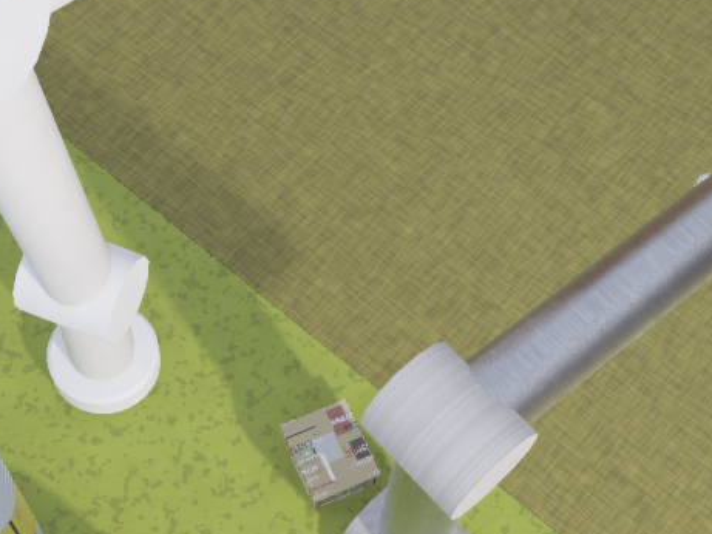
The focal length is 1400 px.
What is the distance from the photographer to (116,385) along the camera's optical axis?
1356mm

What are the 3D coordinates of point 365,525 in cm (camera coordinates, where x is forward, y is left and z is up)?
(121.0, -0.8, -22.4)

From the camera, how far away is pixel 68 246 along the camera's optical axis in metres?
1.078

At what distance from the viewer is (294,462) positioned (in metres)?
1.358

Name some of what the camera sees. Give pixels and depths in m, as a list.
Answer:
- box [329, 454]: 1.343 m

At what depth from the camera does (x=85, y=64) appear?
8.351ft

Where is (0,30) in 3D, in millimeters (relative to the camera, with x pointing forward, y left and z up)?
(775, 196, 131)

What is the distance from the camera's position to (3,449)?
135.8 centimetres

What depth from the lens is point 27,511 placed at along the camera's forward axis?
1.236m

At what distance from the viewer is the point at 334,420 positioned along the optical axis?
1.359m

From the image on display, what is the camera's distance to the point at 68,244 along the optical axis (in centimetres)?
107.6
